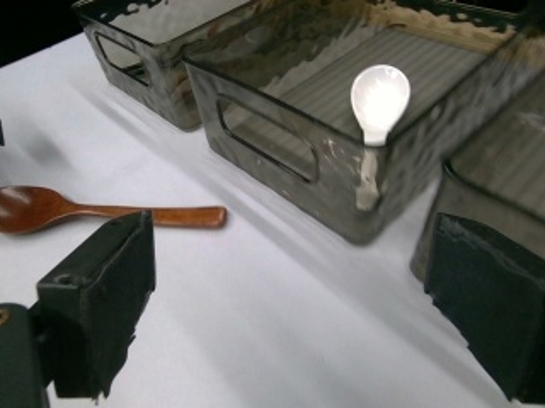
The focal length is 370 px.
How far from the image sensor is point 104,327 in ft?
0.219

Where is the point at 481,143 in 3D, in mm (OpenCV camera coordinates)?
(90, -26, 164)

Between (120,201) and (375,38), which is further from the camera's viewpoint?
(375,38)

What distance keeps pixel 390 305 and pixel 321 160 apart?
0.082m

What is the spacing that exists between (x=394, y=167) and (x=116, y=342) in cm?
14.7

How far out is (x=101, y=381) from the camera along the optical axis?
65 mm

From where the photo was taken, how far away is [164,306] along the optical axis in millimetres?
204

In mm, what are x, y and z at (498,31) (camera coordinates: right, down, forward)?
(195, -150, 329)

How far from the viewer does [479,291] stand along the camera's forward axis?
8.0 centimetres

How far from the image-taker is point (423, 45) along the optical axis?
0.358m

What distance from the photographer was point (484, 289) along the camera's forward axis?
7.8 centimetres

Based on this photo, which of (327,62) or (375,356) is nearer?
(375,356)

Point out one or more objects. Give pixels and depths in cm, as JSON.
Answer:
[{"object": "brown wooden spoon", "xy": [38, 208], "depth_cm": 24.9}, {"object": "white ceramic spoon", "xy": [378, 102], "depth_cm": 28.4}]

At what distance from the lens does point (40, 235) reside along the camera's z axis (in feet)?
0.819

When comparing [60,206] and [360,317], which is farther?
[60,206]

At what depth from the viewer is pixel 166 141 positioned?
303mm

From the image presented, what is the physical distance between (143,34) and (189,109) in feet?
0.518

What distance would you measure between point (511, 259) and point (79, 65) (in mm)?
473
